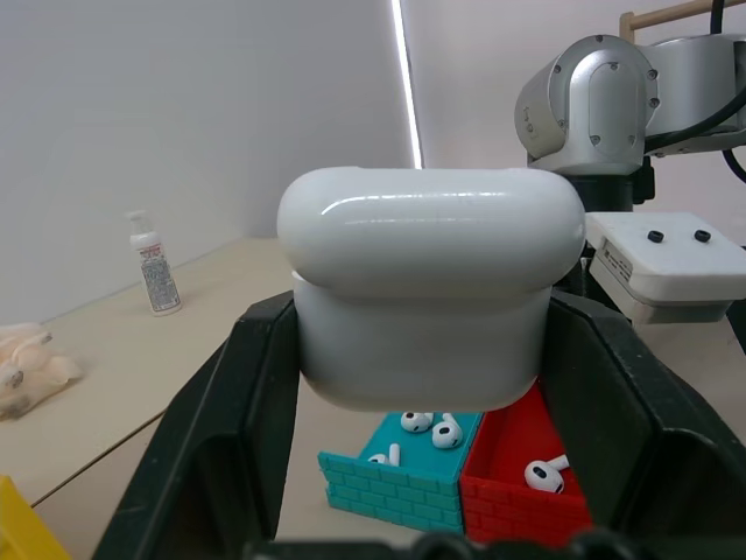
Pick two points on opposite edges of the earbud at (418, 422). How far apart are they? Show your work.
Physical span ≈ 1.8 cm
Edges: (401, 422), (431, 422)
Span in pixels = 431 − 401 = 30 px
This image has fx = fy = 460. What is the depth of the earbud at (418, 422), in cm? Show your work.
Distance from the camera = focal length × physical span / span in pixels = 460 × 1.8 / 30 = 27.6 cm
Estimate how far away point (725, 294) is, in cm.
15.7
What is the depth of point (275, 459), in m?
0.07
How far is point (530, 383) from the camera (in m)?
0.09
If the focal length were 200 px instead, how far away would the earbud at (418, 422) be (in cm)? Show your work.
Distance from the camera = focal length × physical span / span in pixels = 200 × 1.8 / 30 = 12.0 cm
